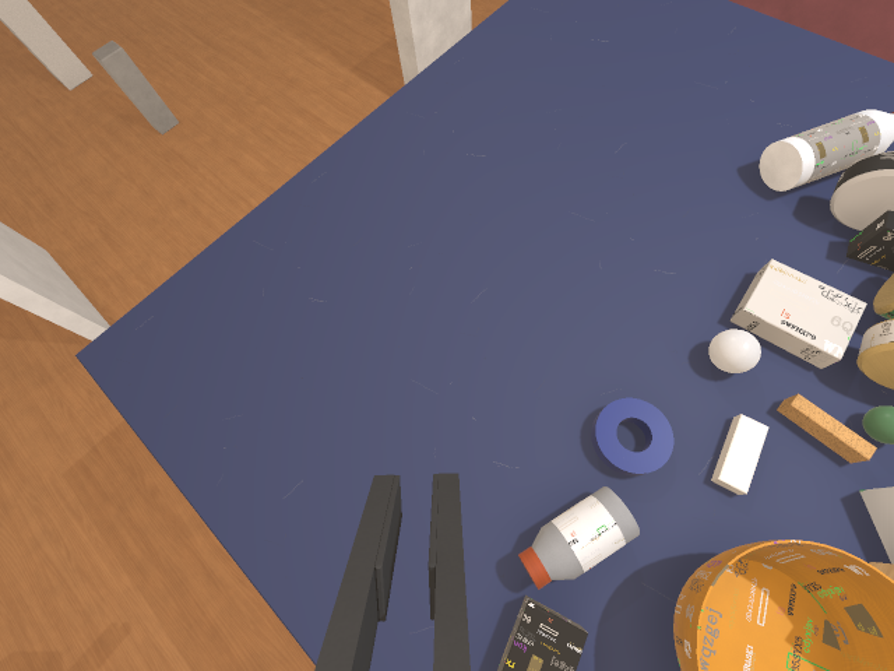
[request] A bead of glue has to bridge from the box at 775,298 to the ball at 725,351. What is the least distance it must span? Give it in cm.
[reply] 2
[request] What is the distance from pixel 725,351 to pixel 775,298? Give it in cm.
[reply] 9
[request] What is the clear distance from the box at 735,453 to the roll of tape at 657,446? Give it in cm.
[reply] 4
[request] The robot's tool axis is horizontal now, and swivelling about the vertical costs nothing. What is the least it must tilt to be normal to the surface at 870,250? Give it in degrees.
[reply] 0
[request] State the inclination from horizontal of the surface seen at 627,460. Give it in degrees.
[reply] 0
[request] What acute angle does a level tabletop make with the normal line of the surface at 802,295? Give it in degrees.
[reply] 90
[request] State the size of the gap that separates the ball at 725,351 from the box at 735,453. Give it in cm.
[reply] 4
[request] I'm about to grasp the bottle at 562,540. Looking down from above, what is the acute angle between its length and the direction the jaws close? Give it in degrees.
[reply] 29
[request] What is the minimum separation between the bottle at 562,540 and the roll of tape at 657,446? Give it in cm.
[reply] 2
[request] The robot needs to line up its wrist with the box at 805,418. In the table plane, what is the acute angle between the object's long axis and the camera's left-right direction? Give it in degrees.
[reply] 45
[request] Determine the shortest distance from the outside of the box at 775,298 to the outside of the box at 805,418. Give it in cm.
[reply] 5
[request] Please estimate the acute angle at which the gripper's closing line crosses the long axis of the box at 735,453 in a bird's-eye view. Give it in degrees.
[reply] 58
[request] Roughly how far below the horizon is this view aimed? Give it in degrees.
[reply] 67
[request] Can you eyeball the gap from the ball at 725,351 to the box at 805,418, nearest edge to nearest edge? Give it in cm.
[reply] 4
